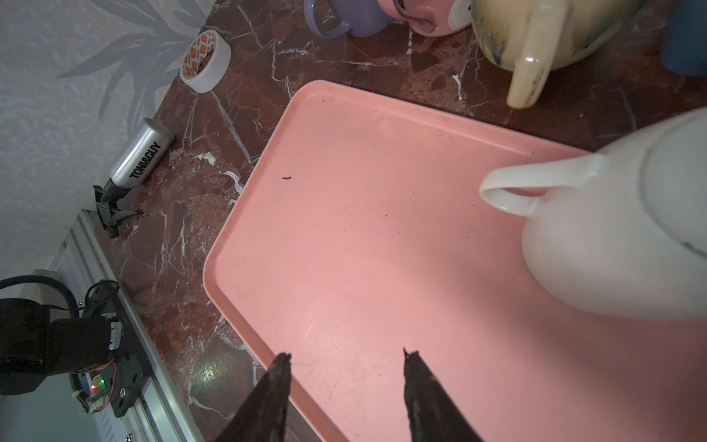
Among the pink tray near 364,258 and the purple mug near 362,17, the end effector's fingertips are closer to the pink tray.
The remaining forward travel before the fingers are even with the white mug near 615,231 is 2 centimetres.
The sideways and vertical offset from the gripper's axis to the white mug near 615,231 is 10 centimetres to the right and 4 centimetres up.
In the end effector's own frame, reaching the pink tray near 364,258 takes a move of 2 centimetres to the right, 4 centimetres down and 13 centimetres forward.
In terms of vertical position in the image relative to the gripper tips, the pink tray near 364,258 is further up.
